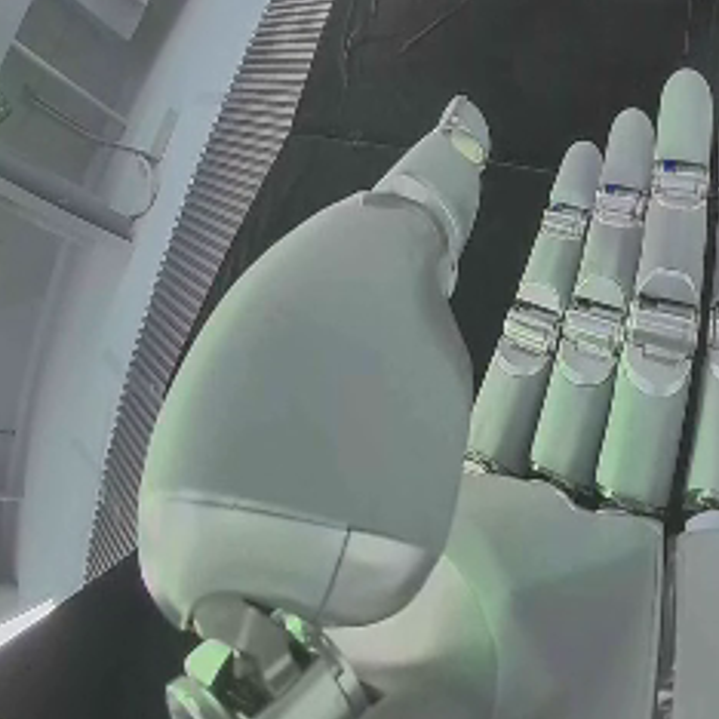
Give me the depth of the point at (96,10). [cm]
Roughly 149.8 cm.
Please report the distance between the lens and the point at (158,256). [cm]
Close to 160.6 cm.
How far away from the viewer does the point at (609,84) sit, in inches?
Roughly 24.8 in.
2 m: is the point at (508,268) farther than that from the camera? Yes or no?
No.
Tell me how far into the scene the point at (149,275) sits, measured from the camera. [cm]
162.5 cm.
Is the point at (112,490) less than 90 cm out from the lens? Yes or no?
No.
